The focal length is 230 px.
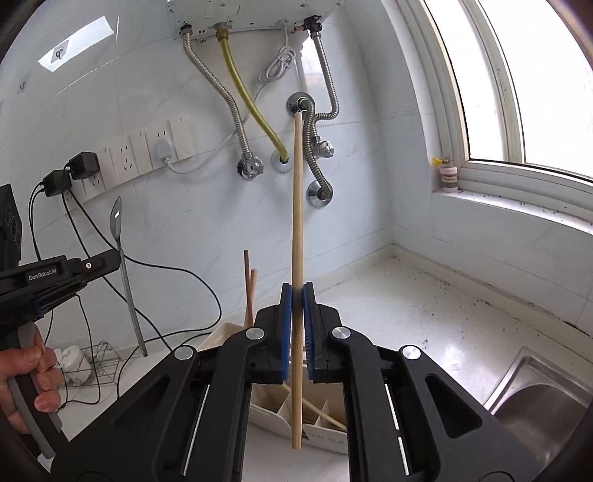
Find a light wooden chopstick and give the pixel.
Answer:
(297, 223)

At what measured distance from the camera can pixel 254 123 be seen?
1.378 feet

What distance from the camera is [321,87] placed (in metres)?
0.450

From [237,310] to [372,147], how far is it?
1.768 ft

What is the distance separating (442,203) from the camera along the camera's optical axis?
0.439 meters

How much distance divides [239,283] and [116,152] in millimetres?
401

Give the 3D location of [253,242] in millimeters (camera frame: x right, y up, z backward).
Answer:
(-92, -19, -495)

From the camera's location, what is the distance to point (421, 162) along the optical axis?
17.95 inches

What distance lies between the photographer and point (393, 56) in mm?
377

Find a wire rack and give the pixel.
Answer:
[96, 362]

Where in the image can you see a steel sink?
[537,400]

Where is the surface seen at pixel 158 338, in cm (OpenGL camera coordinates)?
(-34.6, -26.4, -45.5)

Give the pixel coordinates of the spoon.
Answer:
[128, 289]

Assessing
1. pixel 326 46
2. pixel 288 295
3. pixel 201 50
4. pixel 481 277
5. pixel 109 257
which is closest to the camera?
pixel 288 295

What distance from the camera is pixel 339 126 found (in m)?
0.495

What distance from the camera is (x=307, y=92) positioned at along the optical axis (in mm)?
443

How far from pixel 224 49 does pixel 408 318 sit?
65.5cm

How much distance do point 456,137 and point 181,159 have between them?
1.977ft

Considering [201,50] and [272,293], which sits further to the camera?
[272,293]

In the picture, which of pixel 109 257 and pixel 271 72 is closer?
pixel 109 257

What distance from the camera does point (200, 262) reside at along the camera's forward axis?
1.518 ft
